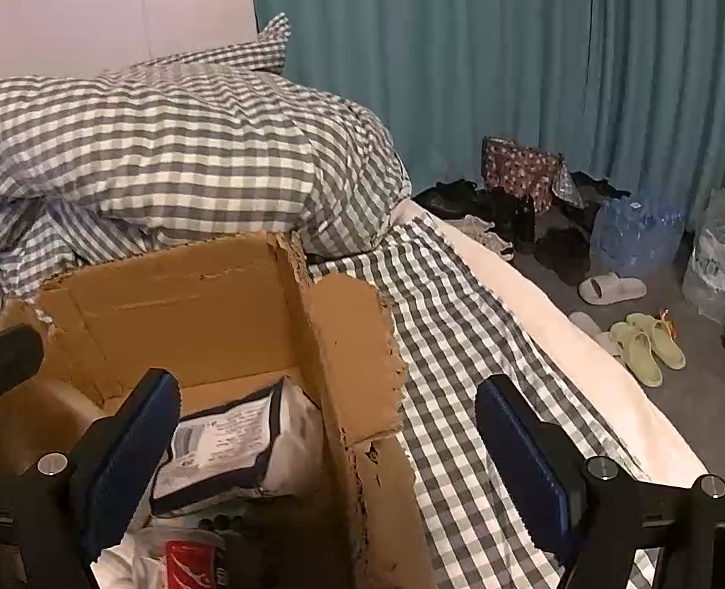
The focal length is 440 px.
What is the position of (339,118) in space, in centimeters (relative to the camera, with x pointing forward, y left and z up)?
(41.6, 2.2, 17.7)

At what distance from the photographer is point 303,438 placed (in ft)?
0.769

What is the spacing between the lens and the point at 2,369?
0.325ft

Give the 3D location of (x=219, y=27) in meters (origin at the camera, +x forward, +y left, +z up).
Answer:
(1.089, 0.423, 0.802)

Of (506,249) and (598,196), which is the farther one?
(598,196)

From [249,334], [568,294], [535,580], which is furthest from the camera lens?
[568,294]

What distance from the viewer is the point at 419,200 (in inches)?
70.83

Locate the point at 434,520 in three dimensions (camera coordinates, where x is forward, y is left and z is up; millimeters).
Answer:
(283, -54, -163)

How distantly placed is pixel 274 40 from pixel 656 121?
68.77 inches

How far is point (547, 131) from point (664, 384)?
1.320 m

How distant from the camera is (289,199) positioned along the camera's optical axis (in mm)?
349

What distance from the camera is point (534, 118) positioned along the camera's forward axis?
182.4cm

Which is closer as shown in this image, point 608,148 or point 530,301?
point 530,301

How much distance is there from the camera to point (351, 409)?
19.3 cm

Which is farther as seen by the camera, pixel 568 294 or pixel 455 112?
pixel 455 112

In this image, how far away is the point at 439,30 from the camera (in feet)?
4.675

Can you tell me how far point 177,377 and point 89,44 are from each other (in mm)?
1178

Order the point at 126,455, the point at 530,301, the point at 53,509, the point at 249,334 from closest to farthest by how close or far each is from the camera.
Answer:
1. the point at 53,509
2. the point at 126,455
3. the point at 249,334
4. the point at 530,301

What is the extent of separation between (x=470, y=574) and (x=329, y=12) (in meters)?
1.505

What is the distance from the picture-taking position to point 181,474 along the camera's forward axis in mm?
239

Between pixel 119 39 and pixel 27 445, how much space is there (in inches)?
48.78

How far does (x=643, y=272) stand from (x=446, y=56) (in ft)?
3.748

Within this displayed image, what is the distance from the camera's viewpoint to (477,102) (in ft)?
5.528
